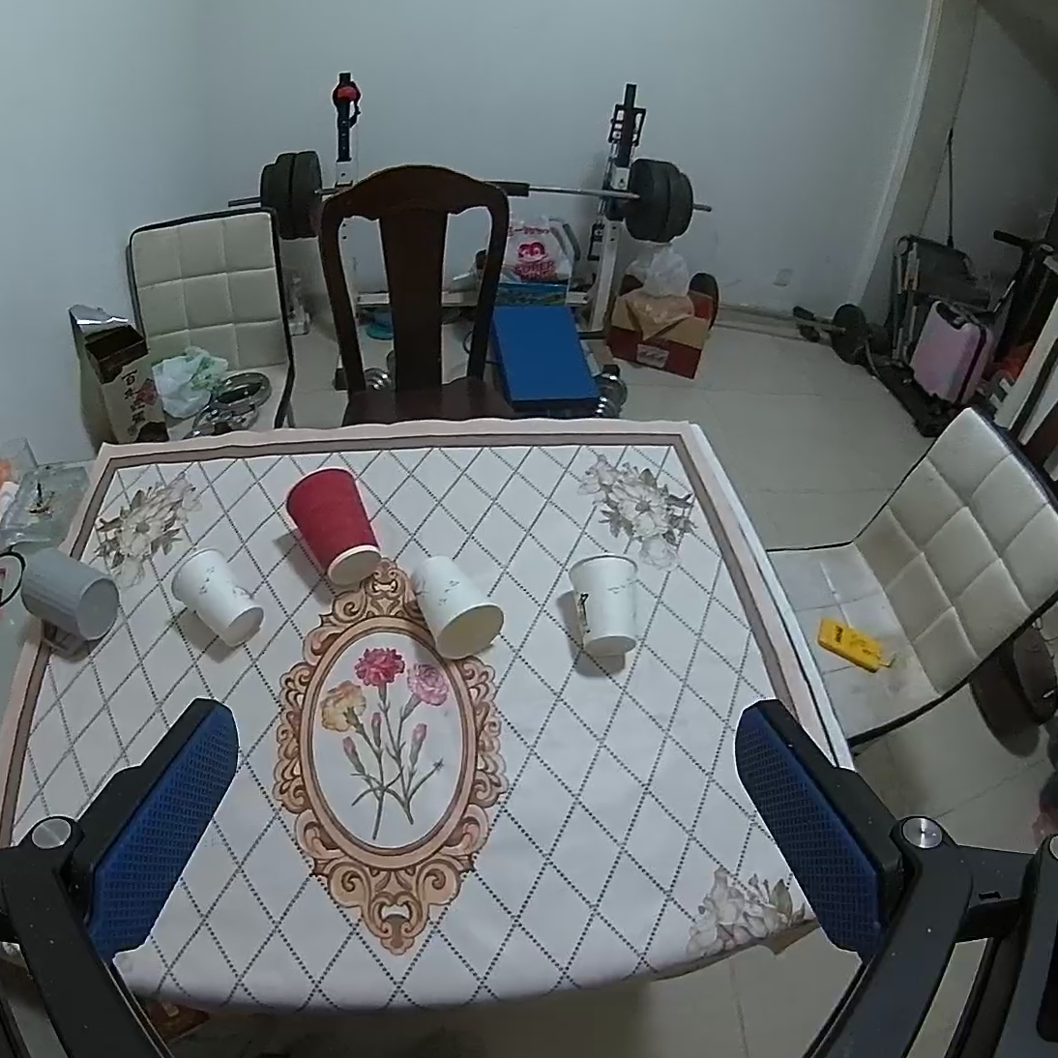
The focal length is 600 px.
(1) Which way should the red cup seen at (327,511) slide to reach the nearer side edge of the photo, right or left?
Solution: Left.
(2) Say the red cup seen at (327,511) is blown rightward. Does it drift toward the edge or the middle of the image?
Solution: The middle.
